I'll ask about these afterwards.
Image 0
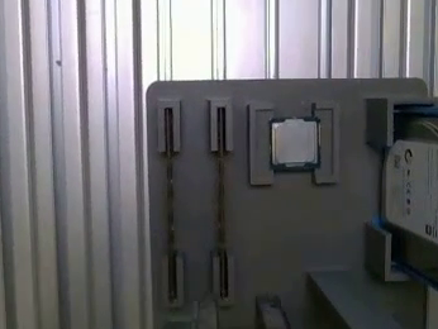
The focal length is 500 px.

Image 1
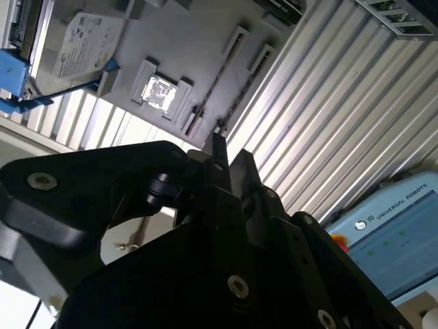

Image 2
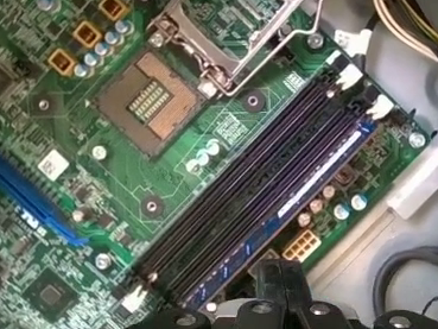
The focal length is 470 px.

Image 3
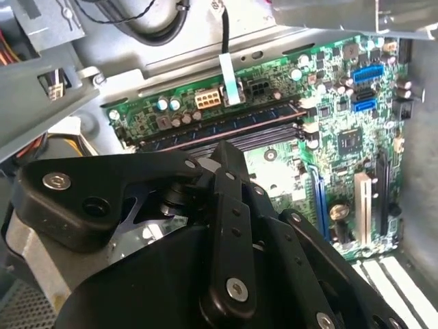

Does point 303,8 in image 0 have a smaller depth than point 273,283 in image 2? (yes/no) No.
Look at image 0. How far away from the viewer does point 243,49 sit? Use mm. 365
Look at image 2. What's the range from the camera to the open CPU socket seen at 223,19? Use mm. 230
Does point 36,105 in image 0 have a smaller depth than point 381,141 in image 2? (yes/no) No.
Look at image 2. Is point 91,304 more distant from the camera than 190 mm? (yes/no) Yes.
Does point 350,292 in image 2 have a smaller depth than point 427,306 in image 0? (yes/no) Yes.
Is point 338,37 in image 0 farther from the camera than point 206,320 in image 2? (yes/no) Yes.
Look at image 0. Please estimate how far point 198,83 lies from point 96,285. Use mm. 169
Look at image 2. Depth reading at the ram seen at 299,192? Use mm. 214
